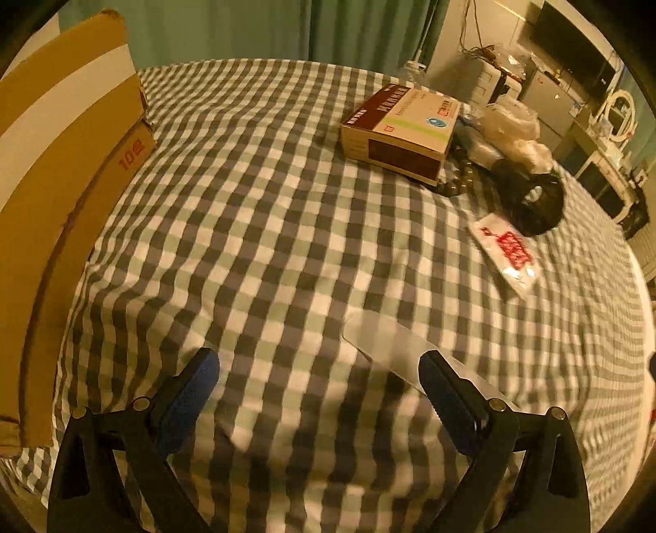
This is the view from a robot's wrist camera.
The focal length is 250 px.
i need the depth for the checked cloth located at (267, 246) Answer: 13.2 cm
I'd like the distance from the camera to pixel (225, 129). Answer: 16.9 cm
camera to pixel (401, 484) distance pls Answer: 8.3 cm
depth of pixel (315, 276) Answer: 12.7 cm
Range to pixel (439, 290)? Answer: 13.0 cm
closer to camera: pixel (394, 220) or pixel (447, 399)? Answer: pixel (447, 399)
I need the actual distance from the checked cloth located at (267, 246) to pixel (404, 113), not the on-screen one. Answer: 13.6 cm
